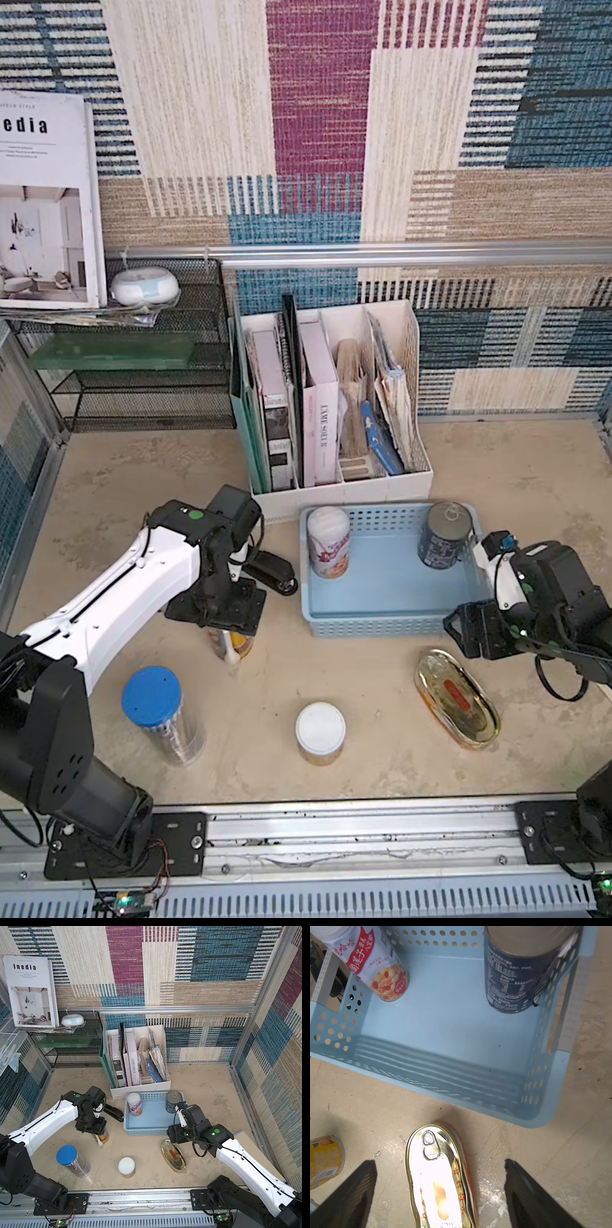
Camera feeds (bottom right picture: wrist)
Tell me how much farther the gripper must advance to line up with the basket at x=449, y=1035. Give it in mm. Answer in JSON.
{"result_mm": 192}
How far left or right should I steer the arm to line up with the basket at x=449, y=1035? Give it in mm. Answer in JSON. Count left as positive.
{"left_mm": -13}
